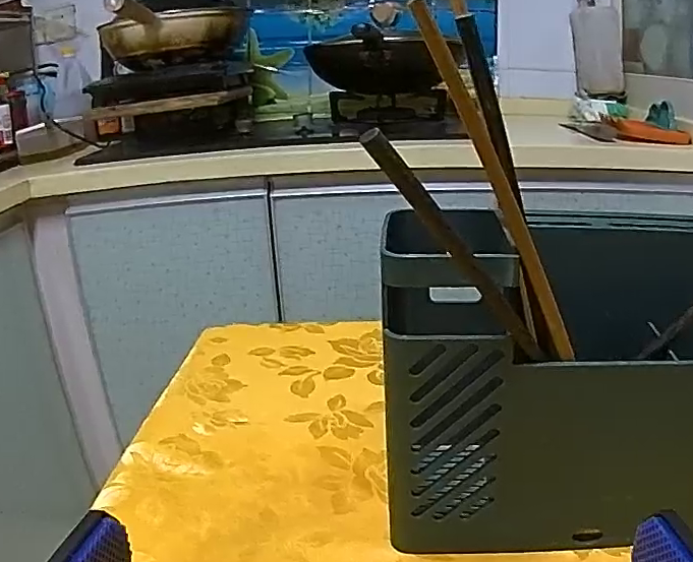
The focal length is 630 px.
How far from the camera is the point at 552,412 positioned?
268 mm

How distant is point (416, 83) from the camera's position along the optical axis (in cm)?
115.4

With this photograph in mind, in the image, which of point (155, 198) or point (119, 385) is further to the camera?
point (119, 385)

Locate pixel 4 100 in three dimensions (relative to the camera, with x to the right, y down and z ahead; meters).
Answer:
(-0.781, -0.431, 1.248)

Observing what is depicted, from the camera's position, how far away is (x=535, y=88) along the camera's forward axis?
1.451 metres

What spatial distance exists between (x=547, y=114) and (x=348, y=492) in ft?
4.303

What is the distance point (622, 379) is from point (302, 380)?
11.31 inches

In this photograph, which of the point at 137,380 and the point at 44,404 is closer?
the point at 44,404

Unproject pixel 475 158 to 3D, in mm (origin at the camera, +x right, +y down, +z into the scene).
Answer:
(200, -196, 961)

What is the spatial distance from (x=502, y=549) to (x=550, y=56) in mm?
1382

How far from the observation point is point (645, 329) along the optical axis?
293 millimetres

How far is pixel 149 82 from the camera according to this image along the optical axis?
42.28 inches

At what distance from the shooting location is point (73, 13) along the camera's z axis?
1416 mm

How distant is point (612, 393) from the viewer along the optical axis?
261 mm

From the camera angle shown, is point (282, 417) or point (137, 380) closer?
point (282, 417)

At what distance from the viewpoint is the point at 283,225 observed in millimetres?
1014

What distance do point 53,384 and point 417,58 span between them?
90.5 cm

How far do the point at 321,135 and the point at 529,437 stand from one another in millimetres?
859

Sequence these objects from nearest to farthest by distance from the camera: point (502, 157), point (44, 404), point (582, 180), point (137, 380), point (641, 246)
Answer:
point (502, 157), point (641, 246), point (582, 180), point (44, 404), point (137, 380)

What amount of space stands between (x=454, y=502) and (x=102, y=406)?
102.6 centimetres

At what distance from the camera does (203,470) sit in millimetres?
389

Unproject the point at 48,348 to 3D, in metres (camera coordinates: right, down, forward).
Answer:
(-0.564, 0.115, 1.088)

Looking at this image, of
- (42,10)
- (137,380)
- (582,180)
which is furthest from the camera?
(42,10)
